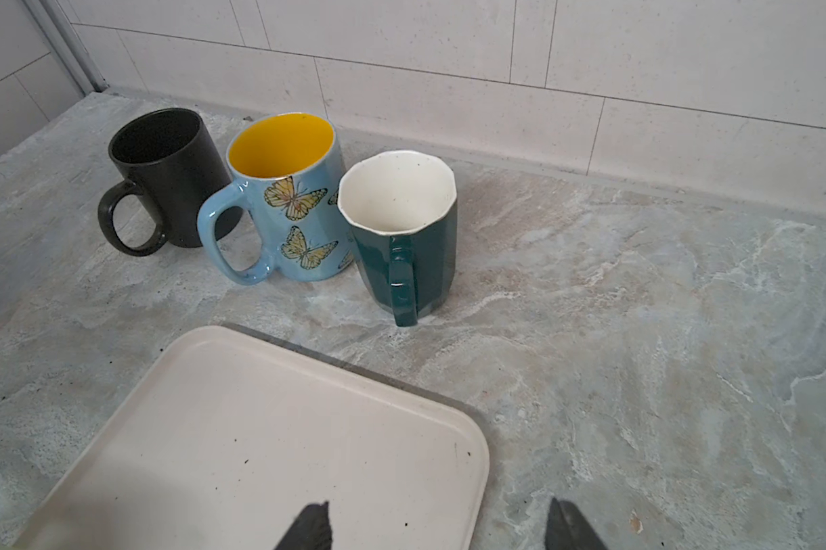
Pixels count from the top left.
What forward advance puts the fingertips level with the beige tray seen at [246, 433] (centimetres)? 18.7 cm ahead.
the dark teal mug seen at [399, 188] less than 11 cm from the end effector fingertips Nope
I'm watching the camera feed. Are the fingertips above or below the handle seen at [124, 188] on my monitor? In the photo, the fingertips are below the handle seen at [124, 188].
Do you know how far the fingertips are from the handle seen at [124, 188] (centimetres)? 41.6 cm in a straight line.
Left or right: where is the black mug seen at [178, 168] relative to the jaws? Hmm, left.
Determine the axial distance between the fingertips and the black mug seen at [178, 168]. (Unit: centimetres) The black mug seen at [178, 168]: 33.0 cm.
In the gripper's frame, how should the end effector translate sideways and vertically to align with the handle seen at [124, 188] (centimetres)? Aligning the claw with the handle seen at [124, 188] in the gripper frame takes 26.4 cm to the left and 3.0 cm down.
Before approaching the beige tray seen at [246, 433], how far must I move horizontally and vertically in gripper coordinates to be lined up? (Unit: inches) To center the beige tray seen at [246, 433] on the tool axis, the gripper moves 5.3 in to the left and 6.4 in down.
